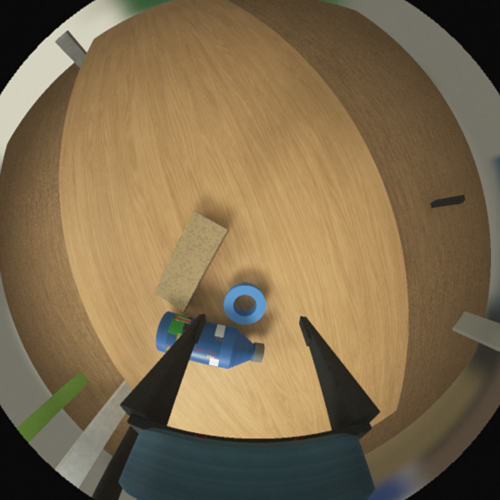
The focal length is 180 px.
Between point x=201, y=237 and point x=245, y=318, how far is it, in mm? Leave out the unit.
126
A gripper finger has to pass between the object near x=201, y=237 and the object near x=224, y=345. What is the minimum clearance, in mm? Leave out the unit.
6
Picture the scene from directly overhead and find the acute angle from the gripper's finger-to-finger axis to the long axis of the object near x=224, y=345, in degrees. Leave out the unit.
11
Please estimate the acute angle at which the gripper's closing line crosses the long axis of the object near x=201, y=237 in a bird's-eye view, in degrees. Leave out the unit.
61
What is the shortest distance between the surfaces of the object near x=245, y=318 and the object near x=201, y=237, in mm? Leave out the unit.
40
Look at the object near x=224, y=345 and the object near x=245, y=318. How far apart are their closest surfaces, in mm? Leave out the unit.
7
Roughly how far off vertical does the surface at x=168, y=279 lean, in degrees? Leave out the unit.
90
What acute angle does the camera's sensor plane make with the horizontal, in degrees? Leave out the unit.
3
